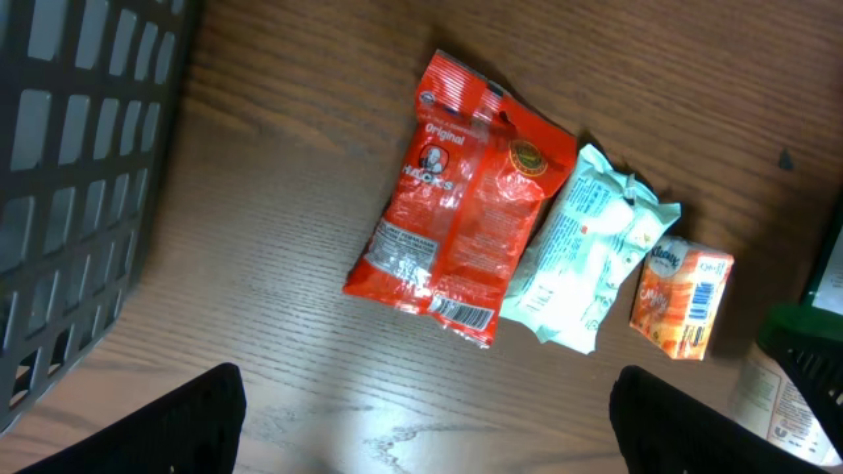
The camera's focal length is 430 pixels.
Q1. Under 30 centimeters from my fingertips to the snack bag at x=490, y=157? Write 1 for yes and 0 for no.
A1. 1

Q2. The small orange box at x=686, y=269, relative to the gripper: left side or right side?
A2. right

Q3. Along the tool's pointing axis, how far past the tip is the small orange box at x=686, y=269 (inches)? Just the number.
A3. 6.5

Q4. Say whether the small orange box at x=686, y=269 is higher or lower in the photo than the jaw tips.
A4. higher

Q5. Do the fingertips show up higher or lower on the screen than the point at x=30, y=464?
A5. higher

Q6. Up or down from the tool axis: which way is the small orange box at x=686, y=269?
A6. down

